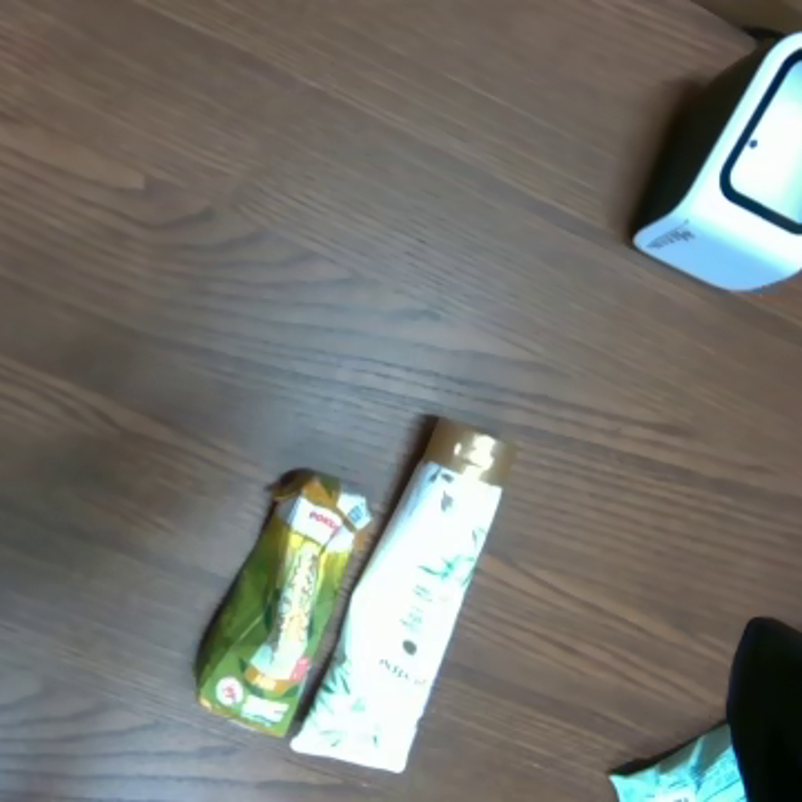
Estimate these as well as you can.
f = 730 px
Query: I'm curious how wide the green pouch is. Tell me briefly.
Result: roughly 5.8 cm
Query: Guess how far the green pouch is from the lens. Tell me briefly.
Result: It's roughly 37.9 cm from the lens.
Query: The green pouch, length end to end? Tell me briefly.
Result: Around 14.1 cm, longest side.
